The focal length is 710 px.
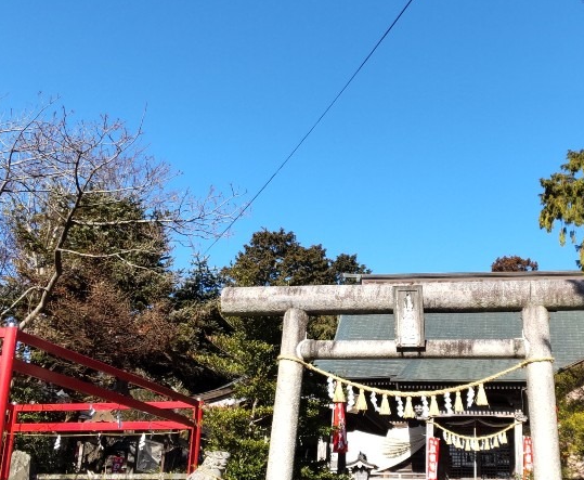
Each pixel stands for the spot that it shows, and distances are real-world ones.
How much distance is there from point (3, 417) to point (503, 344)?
7.02 m

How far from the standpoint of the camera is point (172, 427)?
12.9 m

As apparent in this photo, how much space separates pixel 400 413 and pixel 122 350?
9773mm

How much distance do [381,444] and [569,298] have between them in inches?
466

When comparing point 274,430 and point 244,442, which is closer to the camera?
point 274,430

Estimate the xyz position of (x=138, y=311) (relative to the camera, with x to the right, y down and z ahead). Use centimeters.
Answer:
(-457, 214, 2144)

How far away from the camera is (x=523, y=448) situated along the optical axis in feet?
58.4

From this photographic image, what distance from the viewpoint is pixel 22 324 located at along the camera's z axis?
13196 millimetres

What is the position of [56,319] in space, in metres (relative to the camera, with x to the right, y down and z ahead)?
(-5.95, 2.01, 18.38)

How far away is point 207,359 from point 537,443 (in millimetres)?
6838

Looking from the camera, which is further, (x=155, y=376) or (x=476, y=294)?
(x=155, y=376)

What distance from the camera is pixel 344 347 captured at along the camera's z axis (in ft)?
37.3

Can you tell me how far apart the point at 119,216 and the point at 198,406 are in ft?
31.9

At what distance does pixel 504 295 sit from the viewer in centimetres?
1079

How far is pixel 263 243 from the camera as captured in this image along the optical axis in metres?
32.9

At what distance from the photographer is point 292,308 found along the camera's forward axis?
11.6 meters

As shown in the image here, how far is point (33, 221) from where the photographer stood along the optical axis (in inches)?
758

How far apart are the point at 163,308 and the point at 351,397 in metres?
9.75

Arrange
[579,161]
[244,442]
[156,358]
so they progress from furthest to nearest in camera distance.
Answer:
[156,358] > [579,161] > [244,442]

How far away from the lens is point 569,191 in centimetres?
1603

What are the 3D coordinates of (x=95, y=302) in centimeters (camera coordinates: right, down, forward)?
(-496, 160, 1830)

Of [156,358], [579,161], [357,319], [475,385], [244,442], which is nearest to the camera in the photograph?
[475,385]

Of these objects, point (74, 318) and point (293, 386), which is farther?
point (74, 318)
